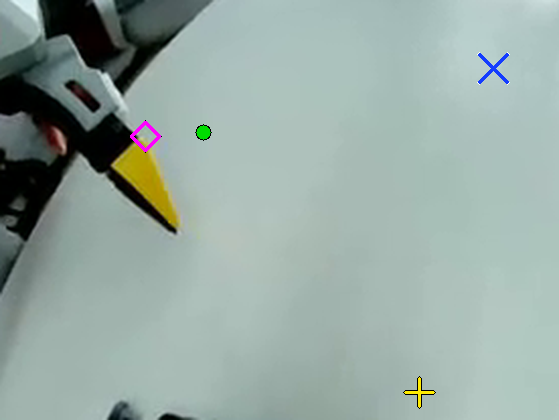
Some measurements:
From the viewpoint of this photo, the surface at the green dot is 32 cm away.
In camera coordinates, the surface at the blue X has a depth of 33 cm.
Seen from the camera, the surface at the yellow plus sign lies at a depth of 18 cm.
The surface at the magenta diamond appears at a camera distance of 34 cm.
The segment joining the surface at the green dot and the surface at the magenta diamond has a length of 5 cm.
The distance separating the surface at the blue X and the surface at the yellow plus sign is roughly 29 cm.
